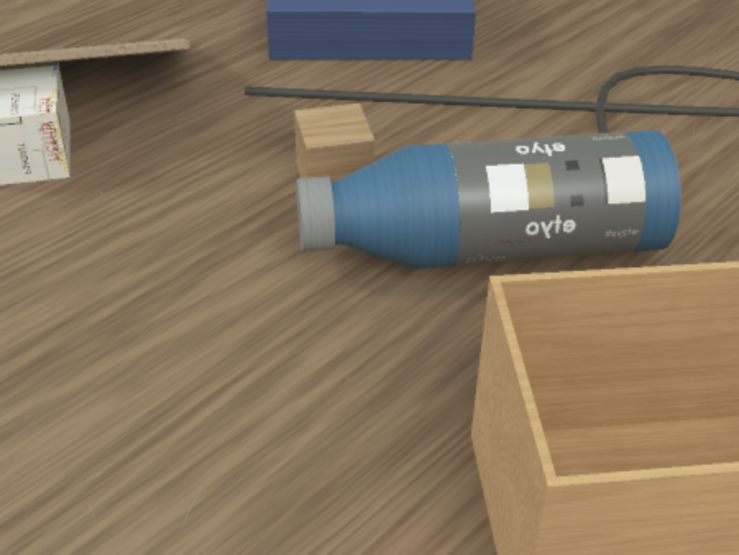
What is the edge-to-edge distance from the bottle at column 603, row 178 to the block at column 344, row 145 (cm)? 2cm
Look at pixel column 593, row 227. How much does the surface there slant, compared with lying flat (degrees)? 82 deg
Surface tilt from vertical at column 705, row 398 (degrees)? 0 deg
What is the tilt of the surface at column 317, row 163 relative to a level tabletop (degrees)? 90 deg
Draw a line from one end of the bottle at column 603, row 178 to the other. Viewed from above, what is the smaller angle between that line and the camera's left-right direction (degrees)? 7 deg
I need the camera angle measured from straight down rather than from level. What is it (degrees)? 48 deg
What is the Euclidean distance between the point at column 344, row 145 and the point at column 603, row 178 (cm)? 11cm
